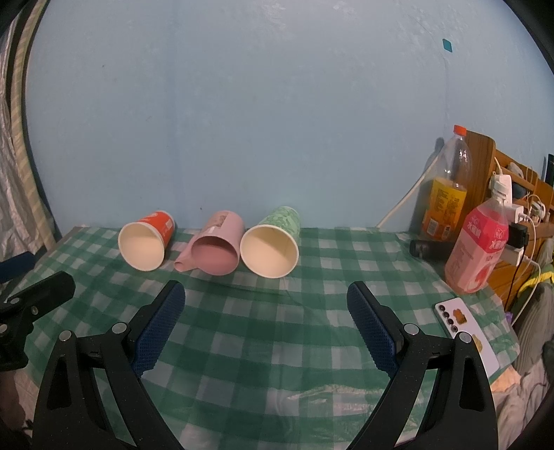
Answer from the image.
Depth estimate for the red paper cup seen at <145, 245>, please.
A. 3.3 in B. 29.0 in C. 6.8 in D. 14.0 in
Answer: D.
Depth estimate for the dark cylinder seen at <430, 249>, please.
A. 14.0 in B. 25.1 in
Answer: A.
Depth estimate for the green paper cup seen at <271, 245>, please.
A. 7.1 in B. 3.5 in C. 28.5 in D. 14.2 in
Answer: D.
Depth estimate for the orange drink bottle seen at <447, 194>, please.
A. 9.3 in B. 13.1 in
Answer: B.
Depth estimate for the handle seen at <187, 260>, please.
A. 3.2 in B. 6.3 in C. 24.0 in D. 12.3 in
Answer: D.
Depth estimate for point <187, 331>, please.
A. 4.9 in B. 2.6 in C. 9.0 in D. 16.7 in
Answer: C.
